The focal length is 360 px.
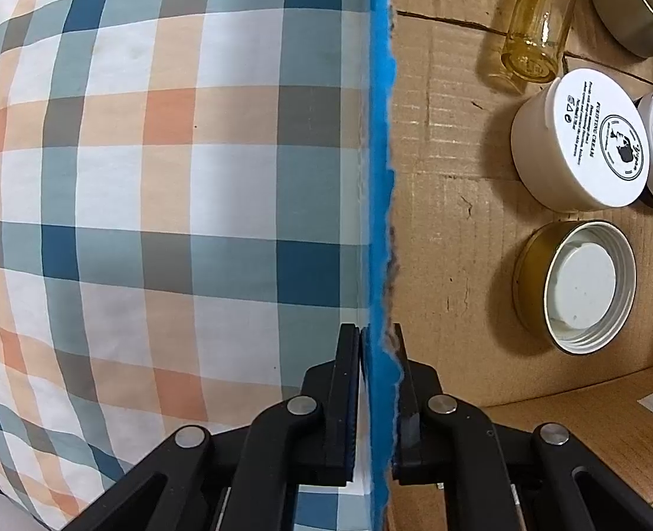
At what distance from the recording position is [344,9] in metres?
0.19

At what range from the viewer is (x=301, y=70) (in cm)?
19.3

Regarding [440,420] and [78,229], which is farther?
[78,229]

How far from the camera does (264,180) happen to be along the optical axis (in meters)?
0.20

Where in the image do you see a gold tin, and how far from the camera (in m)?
(577,287), 0.169 m

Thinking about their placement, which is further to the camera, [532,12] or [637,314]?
[637,314]

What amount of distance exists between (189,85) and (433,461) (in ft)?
0.75

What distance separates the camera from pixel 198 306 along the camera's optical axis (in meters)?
0.22

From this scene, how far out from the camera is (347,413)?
0.08m

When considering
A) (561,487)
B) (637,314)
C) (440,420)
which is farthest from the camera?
(637,314)

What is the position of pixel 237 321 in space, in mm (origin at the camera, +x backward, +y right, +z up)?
(-218, -55, -35)

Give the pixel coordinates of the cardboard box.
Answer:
(380,133)

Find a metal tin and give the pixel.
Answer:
(645, 0)

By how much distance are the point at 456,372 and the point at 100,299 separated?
246 mm

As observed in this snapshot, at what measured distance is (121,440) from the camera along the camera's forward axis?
9.39 inches

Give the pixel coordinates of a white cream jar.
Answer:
[580,139]

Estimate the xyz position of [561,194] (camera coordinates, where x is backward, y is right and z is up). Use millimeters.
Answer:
(-163, 126, 37)

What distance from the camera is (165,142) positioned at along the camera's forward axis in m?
0.20

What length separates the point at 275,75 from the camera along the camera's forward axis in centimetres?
19.4

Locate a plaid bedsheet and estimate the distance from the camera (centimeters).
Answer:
[128, 133], 20.2 centimeters

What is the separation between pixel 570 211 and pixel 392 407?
0.18 meters

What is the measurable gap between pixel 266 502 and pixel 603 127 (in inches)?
8.07
